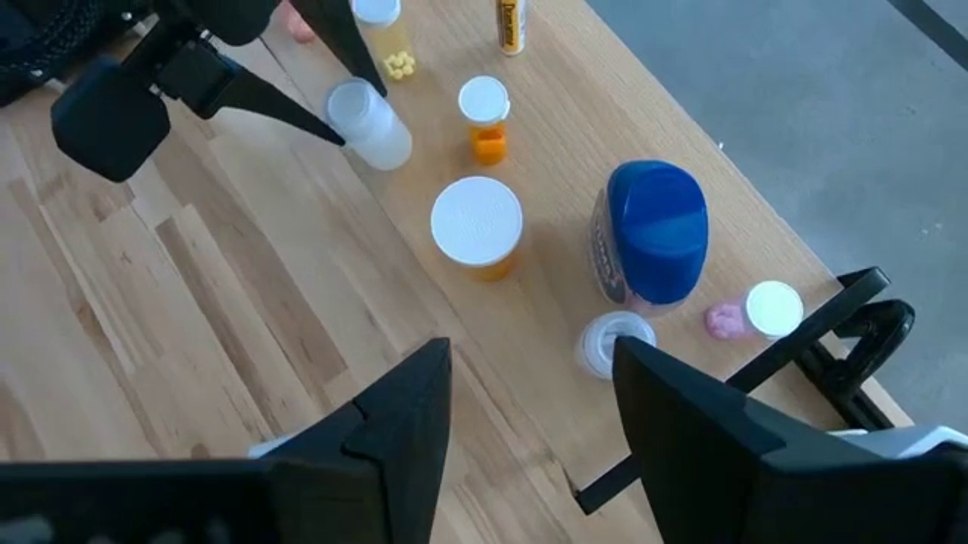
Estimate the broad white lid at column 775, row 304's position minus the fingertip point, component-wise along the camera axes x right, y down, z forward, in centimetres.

[12.1, -0.4, 11.9]

